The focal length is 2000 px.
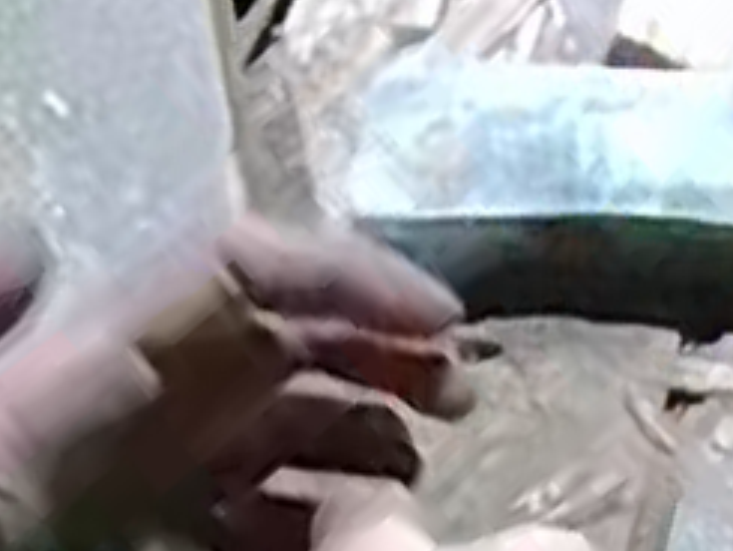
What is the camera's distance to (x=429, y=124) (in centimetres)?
66.9

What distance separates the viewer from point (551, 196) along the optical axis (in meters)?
0.655

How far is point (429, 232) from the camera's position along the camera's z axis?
2.163 feet

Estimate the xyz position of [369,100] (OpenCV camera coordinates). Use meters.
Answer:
(0.001, -0.060, 0.693)

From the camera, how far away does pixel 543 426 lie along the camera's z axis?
0.653 meters

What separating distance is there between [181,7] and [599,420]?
191 millimetres

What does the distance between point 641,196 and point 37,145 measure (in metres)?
0.194

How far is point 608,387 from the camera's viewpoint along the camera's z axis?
2.160 feet

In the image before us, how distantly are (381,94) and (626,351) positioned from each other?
0.123 meters

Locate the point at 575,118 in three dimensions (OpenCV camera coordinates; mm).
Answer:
(70, -52, 664)

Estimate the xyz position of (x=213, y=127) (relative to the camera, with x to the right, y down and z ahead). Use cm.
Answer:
(-4.8, -4.7, 64.3)

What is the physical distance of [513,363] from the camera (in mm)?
668

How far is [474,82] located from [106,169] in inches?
5.09

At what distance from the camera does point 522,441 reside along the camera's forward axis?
0.650m

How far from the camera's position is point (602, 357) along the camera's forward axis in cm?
66.5

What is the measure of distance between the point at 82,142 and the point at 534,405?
0.168 metres

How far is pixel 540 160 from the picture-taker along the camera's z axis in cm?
65.8
